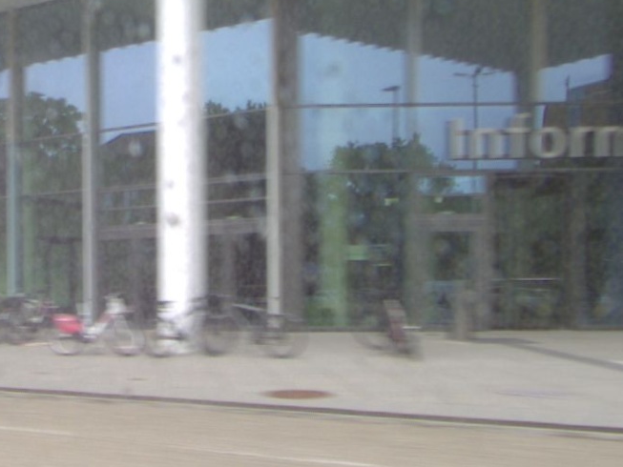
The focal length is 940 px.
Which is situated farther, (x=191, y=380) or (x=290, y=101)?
(x=290, y=101)

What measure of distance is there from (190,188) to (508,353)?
5.74 meters

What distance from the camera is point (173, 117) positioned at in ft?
53.6

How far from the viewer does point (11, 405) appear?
32.5 ft

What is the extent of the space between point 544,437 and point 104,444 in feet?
12.1

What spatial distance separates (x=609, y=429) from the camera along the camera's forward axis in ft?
29.2

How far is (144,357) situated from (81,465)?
27.0 feet

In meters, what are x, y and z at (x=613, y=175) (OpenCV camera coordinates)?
(6.39, -1.16, 22.71)

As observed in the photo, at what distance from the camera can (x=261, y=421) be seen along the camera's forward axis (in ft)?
29.6

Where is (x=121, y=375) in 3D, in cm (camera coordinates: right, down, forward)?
(-264, 191, 1284)

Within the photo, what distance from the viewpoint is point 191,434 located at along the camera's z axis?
27.2 ft

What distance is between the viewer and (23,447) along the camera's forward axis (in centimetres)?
758

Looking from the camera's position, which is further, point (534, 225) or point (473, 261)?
point (534, 225)

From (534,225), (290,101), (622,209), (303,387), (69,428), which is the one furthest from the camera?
(534,225)

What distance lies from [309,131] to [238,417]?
1179cm

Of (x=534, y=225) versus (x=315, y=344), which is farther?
(x=534, y=225)

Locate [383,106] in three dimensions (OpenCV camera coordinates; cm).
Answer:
(137, -252, 2057)

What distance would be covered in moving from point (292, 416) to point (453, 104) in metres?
12.6

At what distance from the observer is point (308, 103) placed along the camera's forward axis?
20292mm

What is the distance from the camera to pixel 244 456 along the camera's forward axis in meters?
7.38

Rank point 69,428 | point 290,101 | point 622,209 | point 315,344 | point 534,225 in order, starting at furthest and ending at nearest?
1. point 534,225
2. point 622,209
3. point 290,101
4. point 315,344
5. point 69,428

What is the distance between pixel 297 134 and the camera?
2018 cm

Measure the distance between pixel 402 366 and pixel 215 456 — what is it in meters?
6.60
